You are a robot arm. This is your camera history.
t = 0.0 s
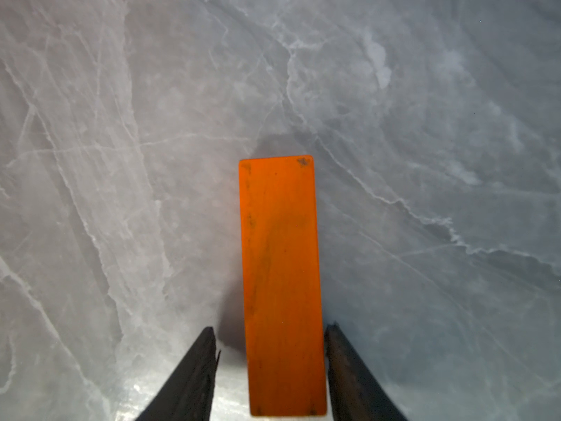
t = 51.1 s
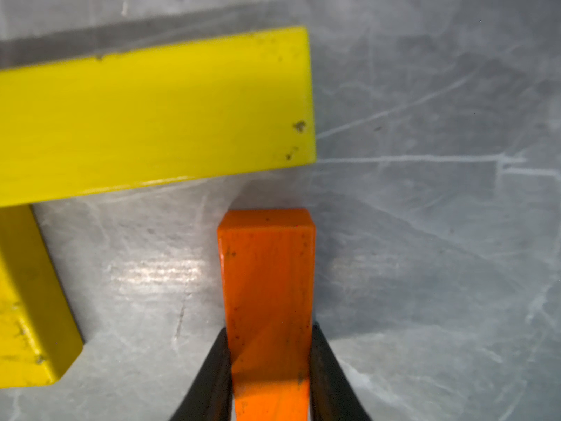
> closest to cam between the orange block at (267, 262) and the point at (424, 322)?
the orange block at (267, 262)
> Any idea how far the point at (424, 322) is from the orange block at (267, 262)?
7.6 centimeters
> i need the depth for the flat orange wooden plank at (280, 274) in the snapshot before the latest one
8.5 centimeters
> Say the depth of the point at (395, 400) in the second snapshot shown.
11.7 centimeters
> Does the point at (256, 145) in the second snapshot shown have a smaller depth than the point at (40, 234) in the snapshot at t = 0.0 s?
yes
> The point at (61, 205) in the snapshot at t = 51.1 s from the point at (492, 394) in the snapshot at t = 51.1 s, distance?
19.8 centimeters
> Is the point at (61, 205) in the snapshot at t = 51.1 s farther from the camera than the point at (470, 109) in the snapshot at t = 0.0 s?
no
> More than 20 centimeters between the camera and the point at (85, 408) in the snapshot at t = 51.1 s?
no
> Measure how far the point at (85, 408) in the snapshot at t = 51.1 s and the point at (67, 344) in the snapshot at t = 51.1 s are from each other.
4.5 centimeters
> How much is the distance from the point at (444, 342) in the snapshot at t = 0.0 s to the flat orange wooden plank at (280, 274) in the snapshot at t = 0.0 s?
7.5 centimeters
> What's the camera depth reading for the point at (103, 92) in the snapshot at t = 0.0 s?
10.6 centimeters
